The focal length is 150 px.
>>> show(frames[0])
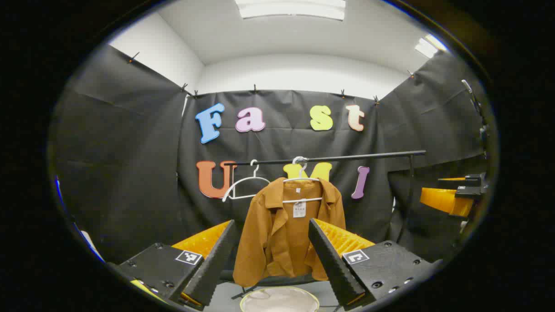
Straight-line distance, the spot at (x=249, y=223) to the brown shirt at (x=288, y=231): six inches.
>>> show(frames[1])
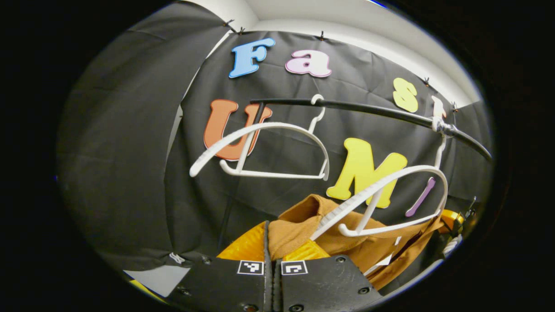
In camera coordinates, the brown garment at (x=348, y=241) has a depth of five inches.
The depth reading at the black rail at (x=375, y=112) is seven inches.
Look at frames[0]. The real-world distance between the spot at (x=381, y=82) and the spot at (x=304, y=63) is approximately forty-three inches.
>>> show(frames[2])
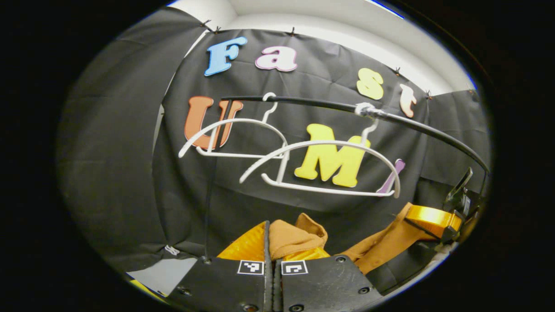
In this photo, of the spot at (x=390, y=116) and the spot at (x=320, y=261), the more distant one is the spot at (x=390, y=116).
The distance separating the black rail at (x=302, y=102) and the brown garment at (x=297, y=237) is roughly eleven inches.
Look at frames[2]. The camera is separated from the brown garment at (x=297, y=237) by four inches.
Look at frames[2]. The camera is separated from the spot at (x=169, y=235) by twenty-seven inches.
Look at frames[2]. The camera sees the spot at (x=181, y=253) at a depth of twenty-nine inches.
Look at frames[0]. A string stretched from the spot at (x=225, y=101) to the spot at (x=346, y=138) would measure thirty-nine inches.
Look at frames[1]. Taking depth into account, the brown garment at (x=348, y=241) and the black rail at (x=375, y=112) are nine inches apart.
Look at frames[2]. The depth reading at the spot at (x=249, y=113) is twenty-five inches.
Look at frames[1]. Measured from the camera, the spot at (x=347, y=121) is twenty-one inches away.
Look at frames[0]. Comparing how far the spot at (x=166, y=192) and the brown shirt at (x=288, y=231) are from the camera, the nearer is the brown shirt at (x=288, y=231).
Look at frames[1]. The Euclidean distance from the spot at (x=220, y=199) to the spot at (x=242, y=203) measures five inches.
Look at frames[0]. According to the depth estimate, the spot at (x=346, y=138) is thirty-eight inches from the camera.
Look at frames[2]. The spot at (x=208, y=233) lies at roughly twenty-eight inches from the camera.
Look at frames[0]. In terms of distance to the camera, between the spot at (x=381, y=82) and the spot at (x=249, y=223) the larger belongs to the spot at (x=381, y=82).
